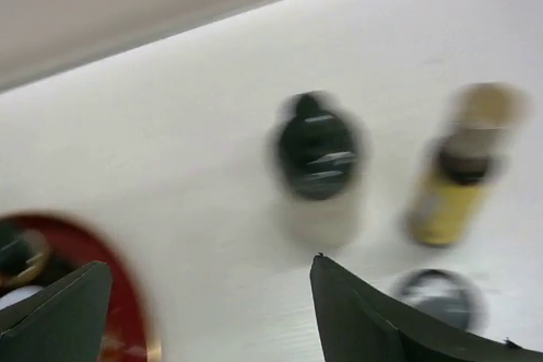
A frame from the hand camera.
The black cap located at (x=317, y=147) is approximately 5 centimetres in width.
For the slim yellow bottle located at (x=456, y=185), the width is 3 centimetres.
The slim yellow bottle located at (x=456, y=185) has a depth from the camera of 24 centimetres.
